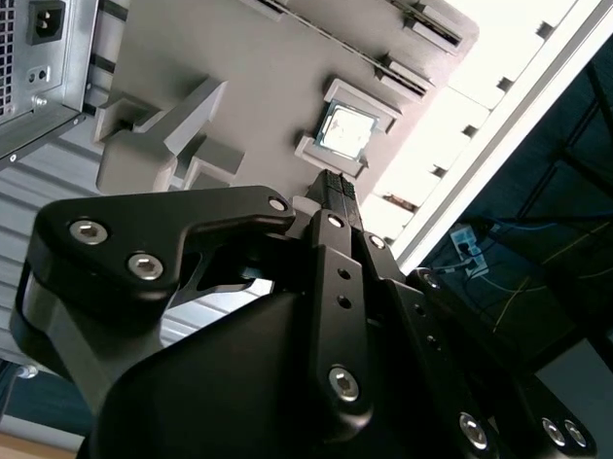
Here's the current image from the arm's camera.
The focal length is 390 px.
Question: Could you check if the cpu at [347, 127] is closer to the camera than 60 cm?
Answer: yes

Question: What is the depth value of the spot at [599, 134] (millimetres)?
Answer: around 1120 mm

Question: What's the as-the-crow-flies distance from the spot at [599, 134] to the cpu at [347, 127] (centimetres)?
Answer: around 120.0 cm

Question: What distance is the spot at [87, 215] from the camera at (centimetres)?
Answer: around 7.6 cm

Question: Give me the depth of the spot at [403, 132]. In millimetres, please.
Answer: around 298 mm

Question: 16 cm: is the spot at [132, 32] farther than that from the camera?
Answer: yes

